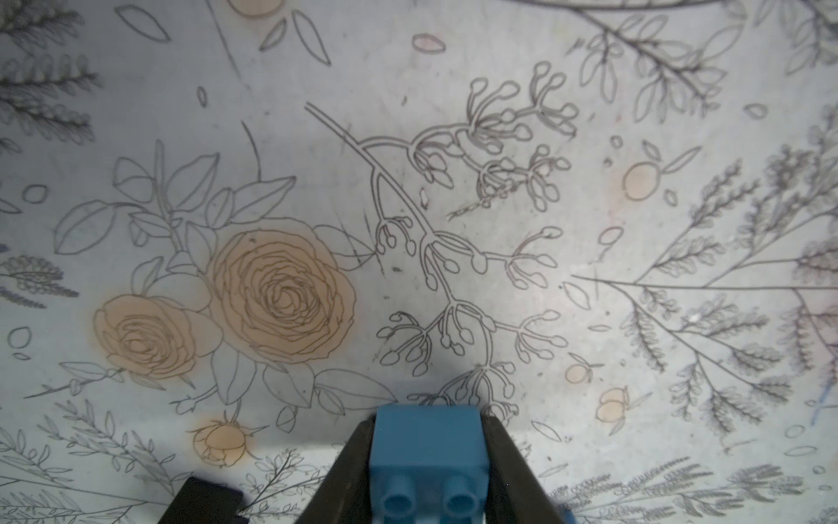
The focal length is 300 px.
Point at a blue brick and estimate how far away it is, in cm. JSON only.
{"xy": [429, 457], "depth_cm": 7.8}
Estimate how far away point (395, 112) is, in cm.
6.6
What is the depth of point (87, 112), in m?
0.064
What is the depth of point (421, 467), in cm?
7.6
